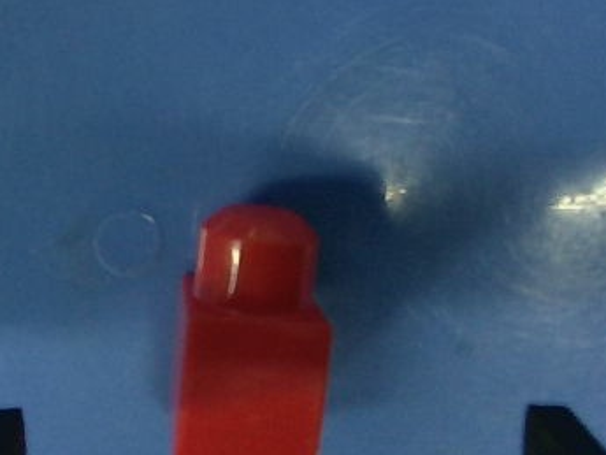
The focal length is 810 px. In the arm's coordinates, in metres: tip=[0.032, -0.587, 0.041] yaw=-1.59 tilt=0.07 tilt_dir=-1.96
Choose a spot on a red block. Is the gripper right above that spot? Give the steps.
Red block: pixel (252, 362)
Where the gripper would land: (270, 392)
Error right in the image ~ -0.004 m
Error up in the image ~ 0.007 m
Image right, in the arm's axes = (cos(yaw), sin(yaw)) = (cos(-1.59), sin(-1.59)) = (-0.019, -1.000)
Image up, in the arm's axes = (-sin(yaw), cos(yaw)) = (1.000, -0.019)
Move = error right * image right + error up * image up = -0.004 * (-0.019, -1.000) + 0.007 * (1.000, -0.019) = (0.007, 0.004) m
Target = tip + move = (0.032, -0.587) + (0.007, 0.004) = (0.039, -0.583) m
Length of the move = sqrt(0.007**2 + 0.004**2) = 0.008 m
Lined up (within 0.02 m)? 0.008 < 0.02, so yes
